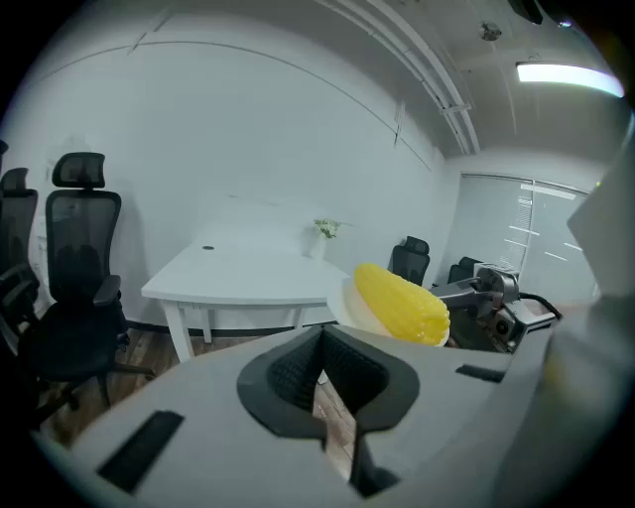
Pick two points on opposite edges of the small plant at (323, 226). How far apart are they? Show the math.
True size ≈ 17.4 cm
Edges: (313, 222), (336, 231)
Size in pixels = √((336 - 313)² + (231 - 222)²) = 25 px
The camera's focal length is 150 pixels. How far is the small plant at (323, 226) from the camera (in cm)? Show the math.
Distance from the camera = focal length × true size / size in pixels = 150 × 17.4 / 25 = 104.4 cm
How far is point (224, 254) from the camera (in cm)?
73.6
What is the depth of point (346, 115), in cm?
99.3
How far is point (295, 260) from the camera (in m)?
0.969
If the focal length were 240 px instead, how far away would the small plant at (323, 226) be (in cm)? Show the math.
Distance from the camera = focal length × true size / size in pixels = 240 × 17.4 / 25 = 167.0 cm
